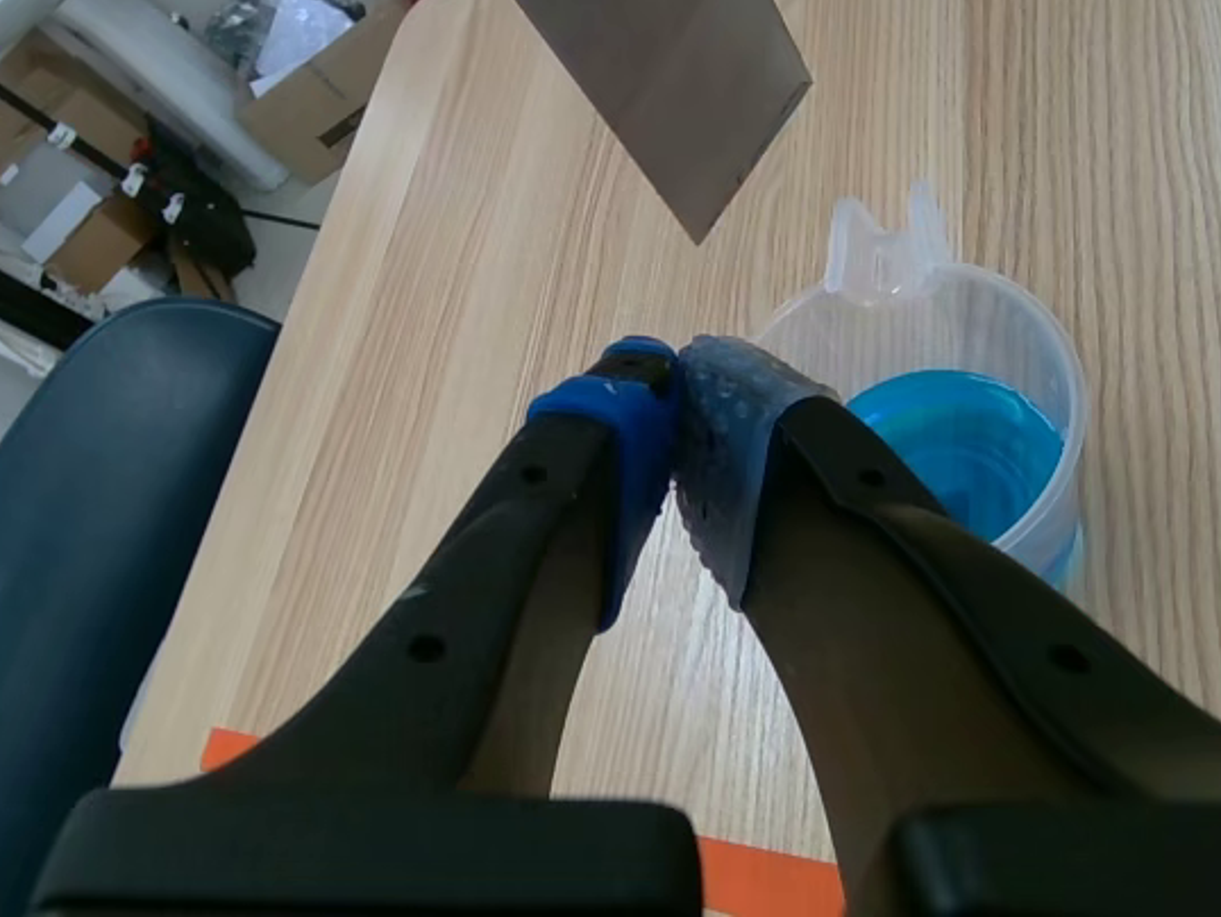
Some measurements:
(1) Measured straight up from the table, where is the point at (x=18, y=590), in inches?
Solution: approximately 1.5 inches
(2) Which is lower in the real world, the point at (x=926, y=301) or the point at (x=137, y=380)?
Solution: the point at (x=137, y=380)
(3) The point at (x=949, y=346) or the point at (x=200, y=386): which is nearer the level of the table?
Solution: the point at (x=200, y=386)
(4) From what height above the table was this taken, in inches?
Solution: approximately 11.5 inches
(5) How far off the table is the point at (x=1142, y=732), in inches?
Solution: approximately 8.6 inches
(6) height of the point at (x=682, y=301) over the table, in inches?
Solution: approximately 0.0 inches
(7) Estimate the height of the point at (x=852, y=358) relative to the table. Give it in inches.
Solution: approximately 2.3 inches
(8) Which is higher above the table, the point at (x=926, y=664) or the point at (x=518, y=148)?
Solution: the point at (x=926, y=664)
